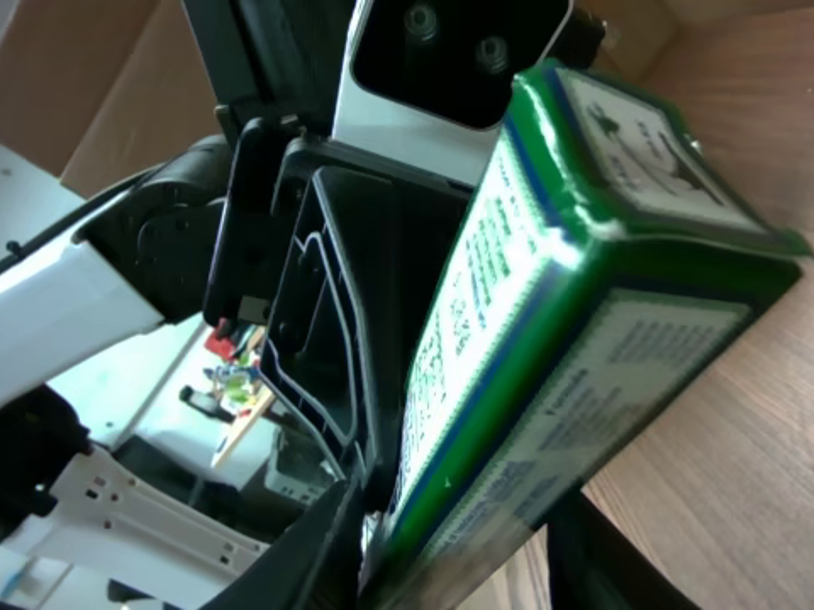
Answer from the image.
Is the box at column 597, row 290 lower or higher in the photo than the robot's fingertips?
higher
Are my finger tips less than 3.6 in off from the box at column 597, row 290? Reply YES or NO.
YES
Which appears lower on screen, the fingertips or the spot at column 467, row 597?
the spot at column 467, row 597
